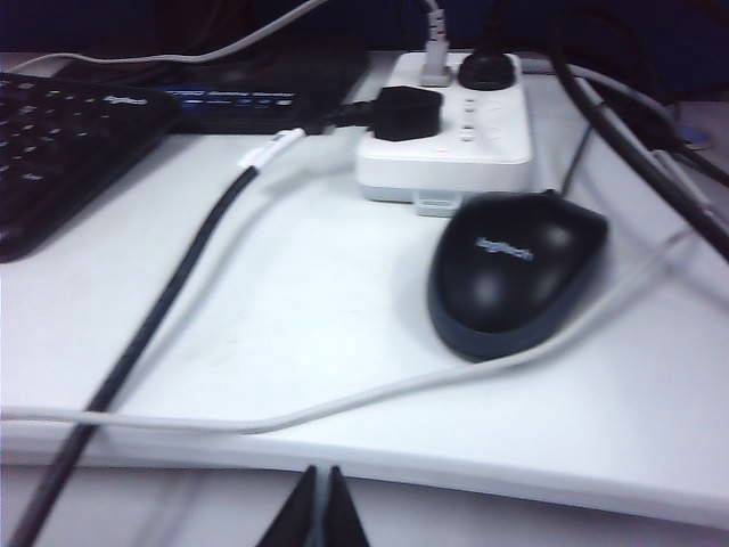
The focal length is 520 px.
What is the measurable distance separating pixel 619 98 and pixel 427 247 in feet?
0.87

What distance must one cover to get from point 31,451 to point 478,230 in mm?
182

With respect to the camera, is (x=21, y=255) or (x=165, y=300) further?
(x=21, y=255)

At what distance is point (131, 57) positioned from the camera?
457mm

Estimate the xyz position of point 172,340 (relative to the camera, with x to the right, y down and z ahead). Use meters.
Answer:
(-0.078, 0.027, 0.204)

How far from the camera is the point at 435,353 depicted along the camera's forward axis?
7.75 inches

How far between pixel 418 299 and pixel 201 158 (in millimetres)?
186

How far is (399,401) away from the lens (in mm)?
180

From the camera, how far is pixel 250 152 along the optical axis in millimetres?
337

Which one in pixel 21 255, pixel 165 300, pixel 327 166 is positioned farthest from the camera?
pixel 327 166

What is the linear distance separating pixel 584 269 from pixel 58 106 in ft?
1.04

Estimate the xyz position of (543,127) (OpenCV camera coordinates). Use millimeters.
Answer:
(119, -100, 358)

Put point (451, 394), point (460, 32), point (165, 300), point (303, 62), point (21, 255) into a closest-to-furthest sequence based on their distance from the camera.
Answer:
point (451, 394), point (165, 300), point (21, 255), point (303, 62), point (460, 32)

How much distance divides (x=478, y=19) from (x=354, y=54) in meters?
0.13

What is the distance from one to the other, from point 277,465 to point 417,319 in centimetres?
7.8

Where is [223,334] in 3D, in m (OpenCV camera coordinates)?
(-0.058, 0.025, 0.206)

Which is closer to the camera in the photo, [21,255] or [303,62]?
[21,255]

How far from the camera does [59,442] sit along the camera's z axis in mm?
174

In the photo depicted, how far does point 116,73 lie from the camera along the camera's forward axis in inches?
16.72

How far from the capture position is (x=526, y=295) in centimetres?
18.9

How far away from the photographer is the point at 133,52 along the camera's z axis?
465 mm

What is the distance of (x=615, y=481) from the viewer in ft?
0.51
